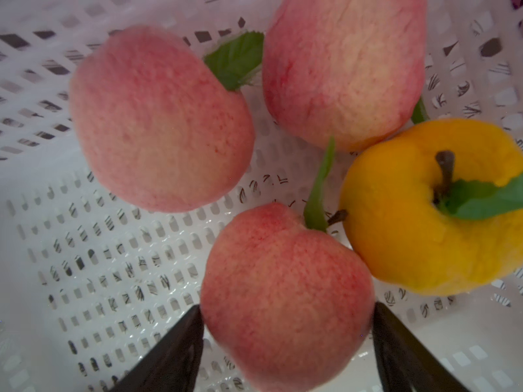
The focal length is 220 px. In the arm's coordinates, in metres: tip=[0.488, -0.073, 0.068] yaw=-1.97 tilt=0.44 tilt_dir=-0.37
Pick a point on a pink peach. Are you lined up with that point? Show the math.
Pink peach: pixel (284, 288)
Going straight down, the gripper lands at: (288, 318)
Error right in the image ≈ -0.001 m
Error up in the image ≈ 0.021 m
Image right, in the arm's axes = (cos(yaw), sin(yaw)) = (cos(-1.97), sin(-1.97)) = (-0.389, -0.921)
Image up, in the arm's axes = (-sin(yaw), cos(yaw)) = (0.921, -0.389)
Move = error right × image right + error up × image up = -0.001 × (-0.389, -0.921) + 0.021 × (0.921, -0.389) = (0.020, -0.007) m
Goal = tip + move = (0.488, -0.073) + (0.020, -0.007) = (0.508, -0.080) m
Length of the move = √(0.020² + (-0.007)²) = 0.021 m
Lined up (within 0.02 m)? 0.021 ≥ 0.02, so no
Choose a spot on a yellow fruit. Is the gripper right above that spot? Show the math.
Yellow fruit: pixel (438, 221)
Going straight down, the gripper lands at: (288, 318)
Error right in the image ≈ 0.054 m
Error up in the image ≈ 0.042 m
Image right, in the arm's axes = (cos(yaw), sin(yaw)) = (cos(-1.97), sin(-1.97)) = (-0.389, -0.921)
Image up, in the arm's axes = (-sin(yaw), cos(yaw)) = (0.921, -0.389)
Move = error right × image right + error up × image up = 0.054 × (-0.389, -0.921) + 0.042 × (0.921, -0.389) = (0.018, -0.066) m
Goal = tip + move = (0.488, -0.073) + (0.018, -0.066) = (0.506, -0.139) m
Length of the move = √(0.018² + (-0.066)²) = 0.068 m
Lined up (within 0.02 m)? 0.068 ≥ 0.02, so no
